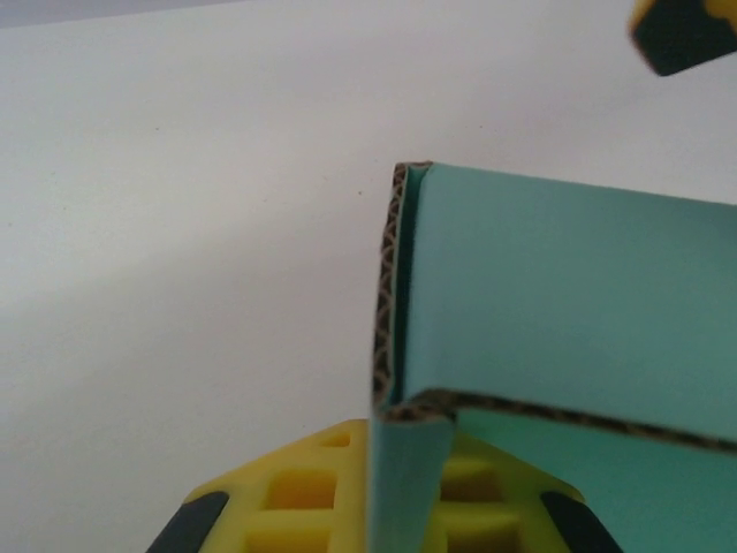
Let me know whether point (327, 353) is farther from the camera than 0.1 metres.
yes
